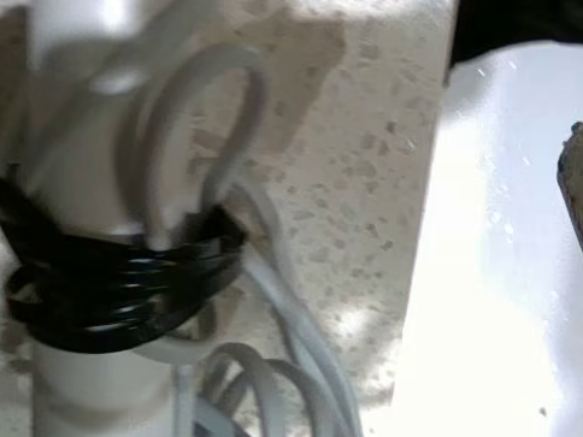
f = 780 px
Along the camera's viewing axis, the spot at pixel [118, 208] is 6.3 inches out.
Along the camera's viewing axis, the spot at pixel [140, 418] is 6.9 inches out.
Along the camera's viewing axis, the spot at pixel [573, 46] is 12.9 inches out.
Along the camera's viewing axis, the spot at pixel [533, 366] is 15.7 inches out.
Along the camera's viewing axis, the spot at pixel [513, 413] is 15.9 inches out.
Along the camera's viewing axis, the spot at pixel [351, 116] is 8.4 inches out.
